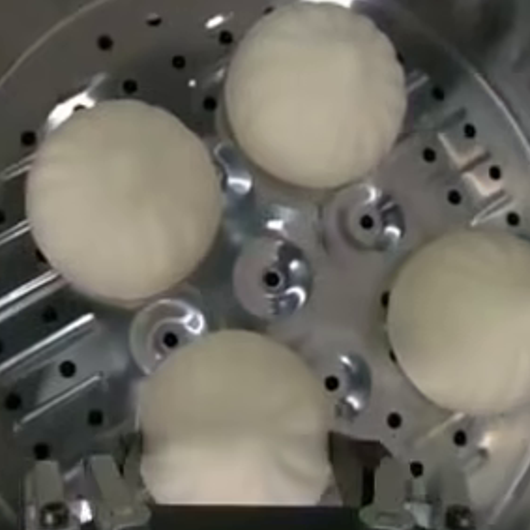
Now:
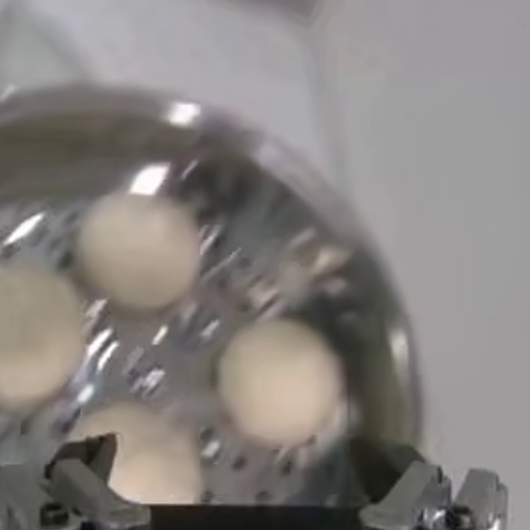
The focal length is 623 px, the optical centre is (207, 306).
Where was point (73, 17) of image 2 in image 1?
out of view
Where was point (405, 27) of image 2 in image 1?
out of view
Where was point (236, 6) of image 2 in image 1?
out of view
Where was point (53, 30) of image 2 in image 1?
out of view
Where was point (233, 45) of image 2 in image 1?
out of view
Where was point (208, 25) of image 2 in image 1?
out of view
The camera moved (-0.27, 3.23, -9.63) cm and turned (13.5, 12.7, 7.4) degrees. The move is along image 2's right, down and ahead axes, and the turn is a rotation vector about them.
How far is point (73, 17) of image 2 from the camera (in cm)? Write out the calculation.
Match in image 1: out of view, so can't triangulate
Depth ≈ 63.4 cm
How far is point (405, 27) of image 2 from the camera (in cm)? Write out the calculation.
Match in image 1: out of view, so can't triangulate
Depth ≈ 70.5 cm
